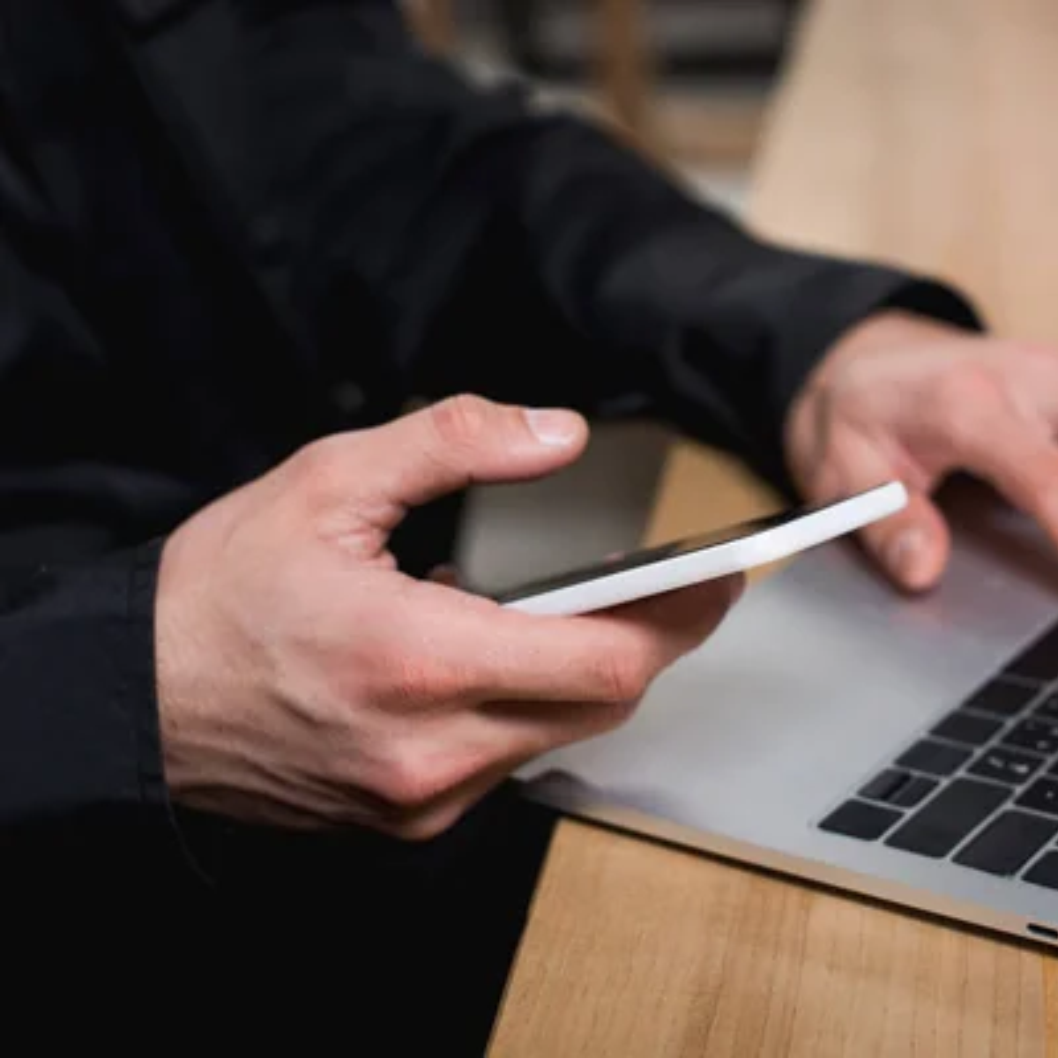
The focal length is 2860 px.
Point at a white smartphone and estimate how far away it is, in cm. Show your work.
Location: (704, 556)
Opposite edges: (503, 604), (905, 498)
Size in pixels = sqrt((905 - 503)**2 + (604 - 498)**2) = 416 px
Actual size ~ 9.6 cm
Depth = focal length * actual size / size in pixels = 2860 * 9.6 / 416 = 66.0 cm
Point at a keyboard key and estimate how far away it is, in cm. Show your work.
Location: (948, 818)
Opposite edges: (895, 847), (1006, 786)
Size in pixels = sqrt((1006 - 895)**2 + (847 - 786)**2) = 127 px
Actual size ~ 3.1 cm
Depth = focal length * actual size / size in pixels = 2860 * 3.1 / 127 = 69.8 cm
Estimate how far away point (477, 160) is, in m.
1.061
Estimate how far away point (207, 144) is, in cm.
102.7
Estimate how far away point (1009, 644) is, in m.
0.803
